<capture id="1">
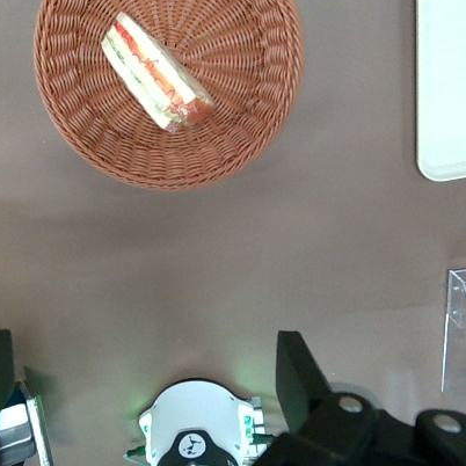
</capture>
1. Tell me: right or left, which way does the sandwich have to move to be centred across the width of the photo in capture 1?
Right
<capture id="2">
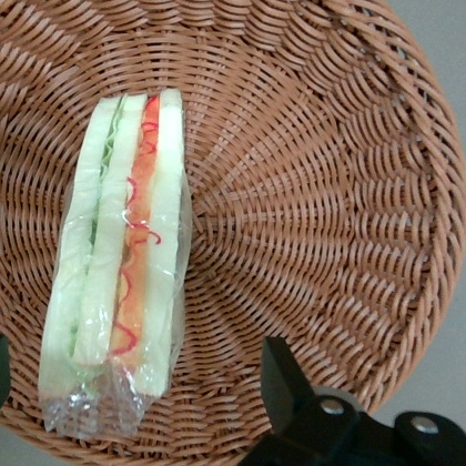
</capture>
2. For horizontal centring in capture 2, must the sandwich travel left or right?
Right
